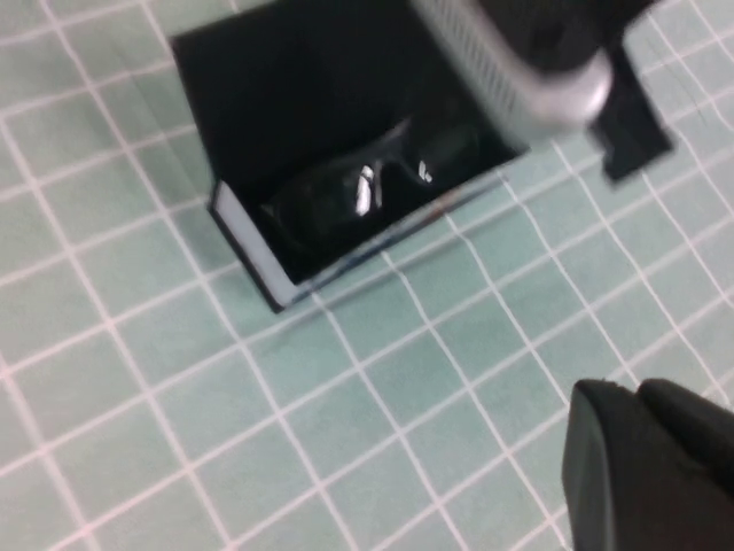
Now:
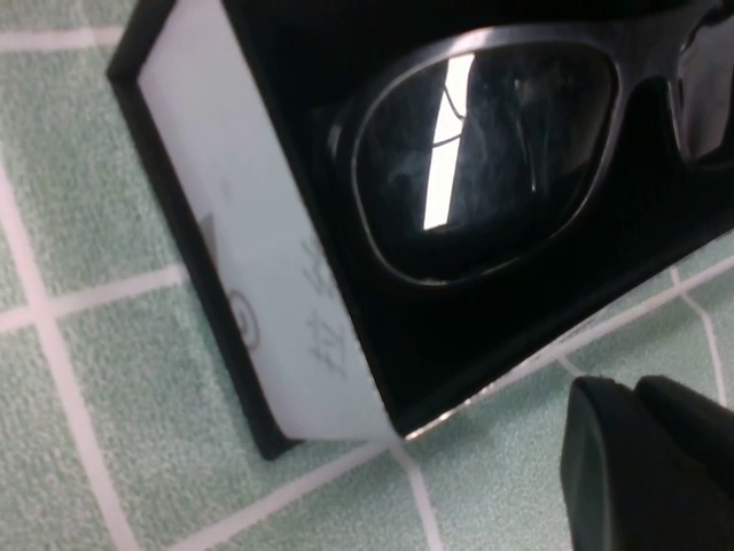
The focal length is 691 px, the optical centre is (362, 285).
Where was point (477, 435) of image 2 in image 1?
[355, 299]
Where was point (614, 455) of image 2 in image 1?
on the gripper
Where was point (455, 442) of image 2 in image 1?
[346, 302]
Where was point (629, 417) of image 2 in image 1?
on the gripper
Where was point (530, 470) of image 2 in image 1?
[380, 310]
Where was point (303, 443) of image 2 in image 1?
[287, 307]
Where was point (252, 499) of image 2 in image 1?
[273, 324]
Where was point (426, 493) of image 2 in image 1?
[335, 319]
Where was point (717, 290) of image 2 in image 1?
[476, 230]
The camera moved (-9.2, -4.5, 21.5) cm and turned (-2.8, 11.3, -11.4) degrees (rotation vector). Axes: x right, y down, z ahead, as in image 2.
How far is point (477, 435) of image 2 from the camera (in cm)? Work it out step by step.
Same point in image 1: (355, 299)
Lens distortion: small
With the camera's turn undone = (355, 299) rotated by (2.8, -11.3, 11.4) degrees = (218, 250)
Disparity in x = 218 - 477 = -259 px
Pixels from centre = 218 - 362 = -144 px
Depth = (focal length * move right - pixels from centre * move ahead) / disparity = (691 * (-9.2) - (-144) * 21.5) / (-259) = (-6357.2 - (-3096)) / (-259) = -3261.2 / (-259) = 12.6 cm
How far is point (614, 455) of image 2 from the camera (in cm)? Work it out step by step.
Same point in image 1: it moves with the camera, so can't triangulate
Depth: about 8.5 cm
